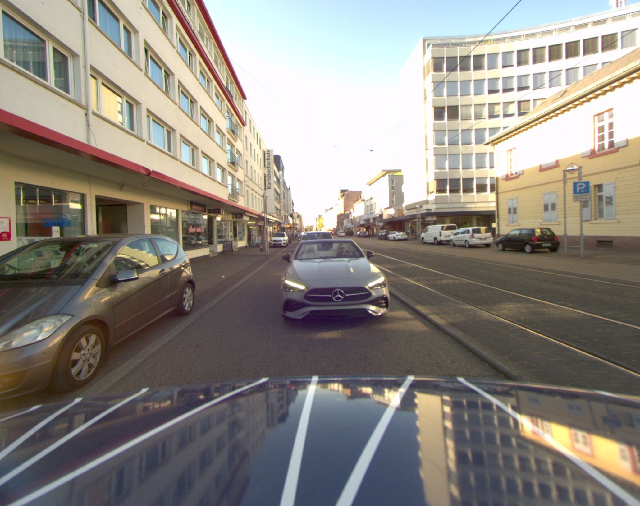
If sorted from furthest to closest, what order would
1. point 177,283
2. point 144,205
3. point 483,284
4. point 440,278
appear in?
point 144,205 → point 440,278 → point 483,284 → point 177,283

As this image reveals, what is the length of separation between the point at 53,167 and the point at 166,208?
252 inches

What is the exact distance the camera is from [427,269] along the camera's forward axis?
440 inches

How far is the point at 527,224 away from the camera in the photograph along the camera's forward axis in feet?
70.8

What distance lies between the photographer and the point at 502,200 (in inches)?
949

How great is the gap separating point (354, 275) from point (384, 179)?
59.0m

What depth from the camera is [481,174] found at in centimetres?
3671

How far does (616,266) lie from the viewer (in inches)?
446

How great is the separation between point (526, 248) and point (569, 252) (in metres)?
2.31

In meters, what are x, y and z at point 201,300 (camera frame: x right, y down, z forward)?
(-3.06, 1.19, 7.33)

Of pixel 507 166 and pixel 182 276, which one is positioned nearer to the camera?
pixel 182 276

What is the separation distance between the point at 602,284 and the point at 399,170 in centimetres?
5809

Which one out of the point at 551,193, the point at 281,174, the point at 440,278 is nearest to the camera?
the point at 440,278

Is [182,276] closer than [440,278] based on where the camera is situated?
Yes

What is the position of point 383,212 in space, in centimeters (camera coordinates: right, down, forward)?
(1424, -926, 6394)

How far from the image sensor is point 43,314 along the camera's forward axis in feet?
9.18

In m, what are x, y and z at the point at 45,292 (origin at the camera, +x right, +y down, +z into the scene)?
(-3.00, 0.42, 3.07)

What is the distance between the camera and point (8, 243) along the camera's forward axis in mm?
6002

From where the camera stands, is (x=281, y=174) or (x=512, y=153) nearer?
(x=512, y=153)

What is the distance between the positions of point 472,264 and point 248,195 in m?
24.8

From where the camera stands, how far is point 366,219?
77637mm

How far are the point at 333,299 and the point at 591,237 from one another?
20.1 m

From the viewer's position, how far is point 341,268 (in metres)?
5.40
